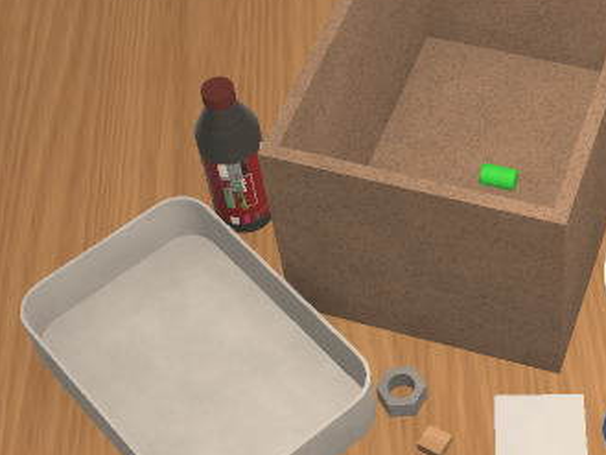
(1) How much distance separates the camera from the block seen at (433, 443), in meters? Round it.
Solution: It's roughly 1.2 metres from the lens.
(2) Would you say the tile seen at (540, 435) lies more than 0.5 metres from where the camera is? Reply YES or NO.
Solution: YES.
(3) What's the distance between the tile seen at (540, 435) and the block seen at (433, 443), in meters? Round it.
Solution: They're about 0.1 metres apart.
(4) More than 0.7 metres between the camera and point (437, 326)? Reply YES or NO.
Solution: YES.
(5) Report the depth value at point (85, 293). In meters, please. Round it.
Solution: Maybe 1.4 metres.
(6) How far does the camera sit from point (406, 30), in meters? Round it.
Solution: I'd estimate 1.5 metres.
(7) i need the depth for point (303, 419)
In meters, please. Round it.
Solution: 1.3 metres or so.
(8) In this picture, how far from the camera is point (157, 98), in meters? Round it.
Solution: 1.5 metres from the camera.
